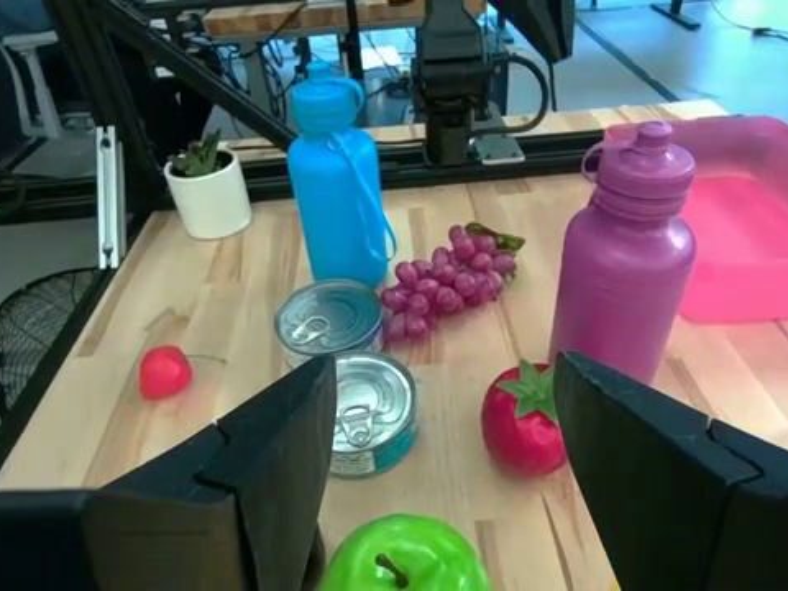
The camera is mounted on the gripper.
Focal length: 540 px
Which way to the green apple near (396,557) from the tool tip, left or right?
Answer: Left.
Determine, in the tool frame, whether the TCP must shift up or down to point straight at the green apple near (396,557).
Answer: Down.
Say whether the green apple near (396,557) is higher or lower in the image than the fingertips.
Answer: Lower.
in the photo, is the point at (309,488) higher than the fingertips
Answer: No.
